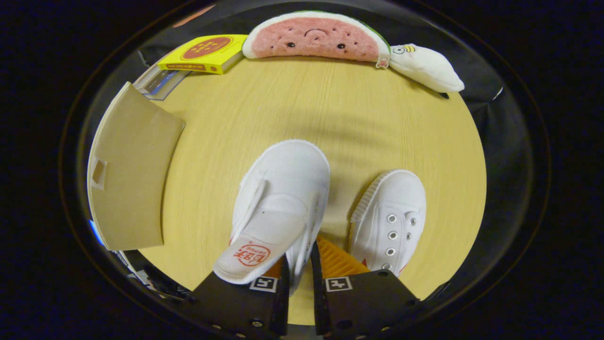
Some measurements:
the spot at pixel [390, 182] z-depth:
0.137 metres
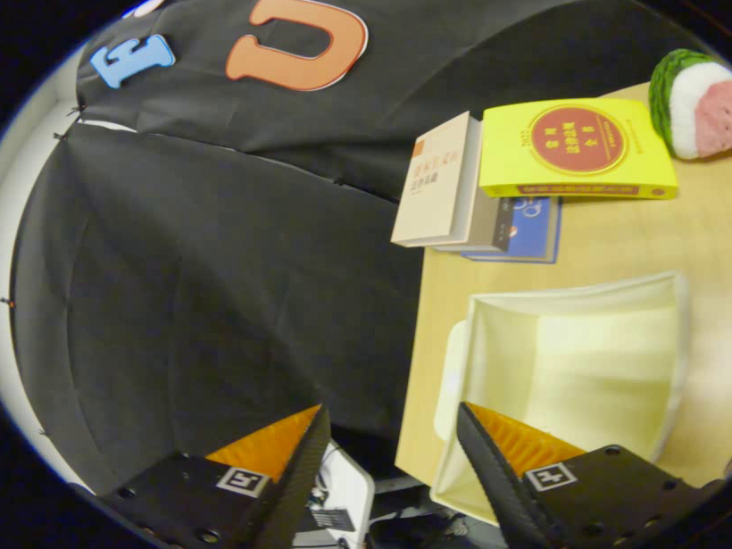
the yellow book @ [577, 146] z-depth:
0.255 metres
